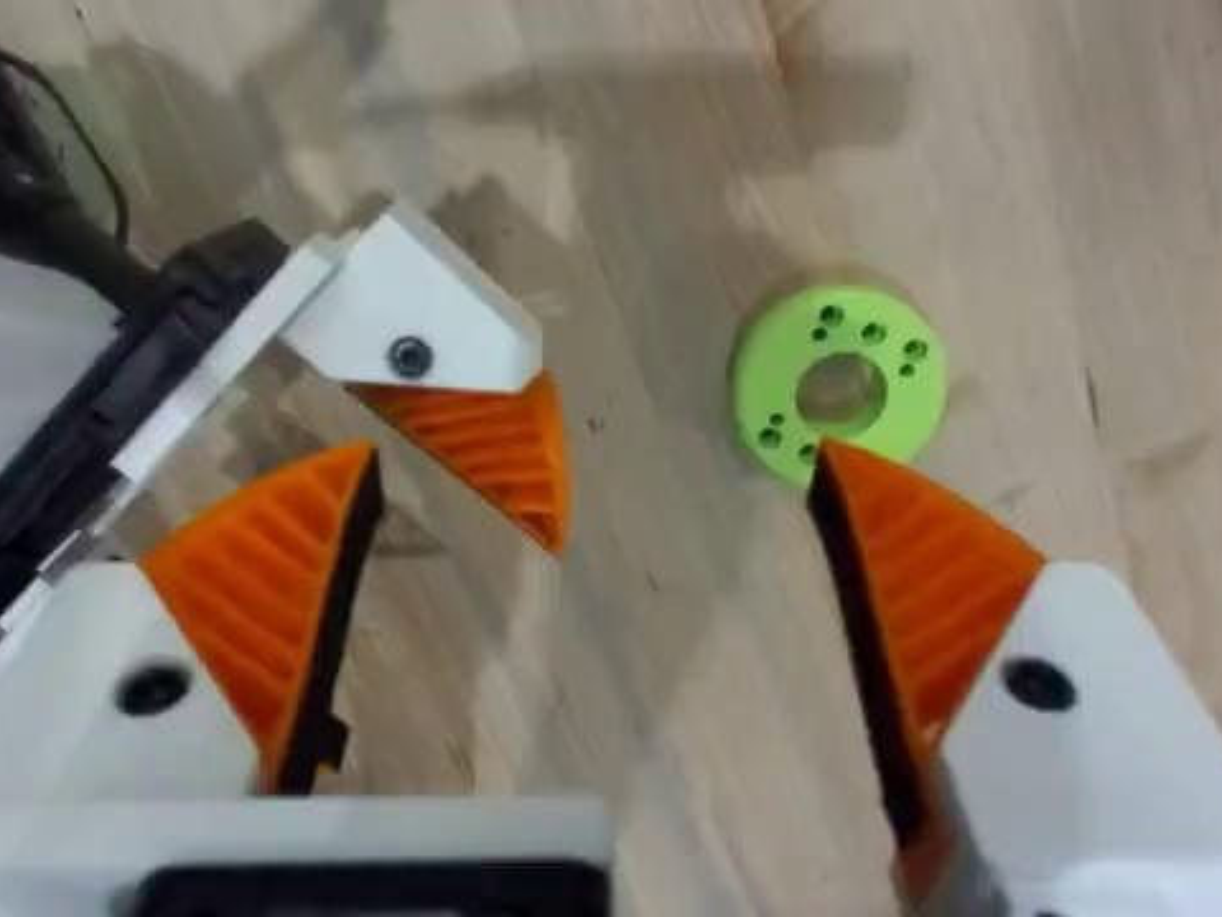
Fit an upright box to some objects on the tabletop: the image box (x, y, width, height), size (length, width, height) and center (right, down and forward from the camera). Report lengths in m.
1. green round disc: [731, 285, 216, 202]; [0.086, 0.080, 0.021]; [0.096, -0.035, 0.406] m

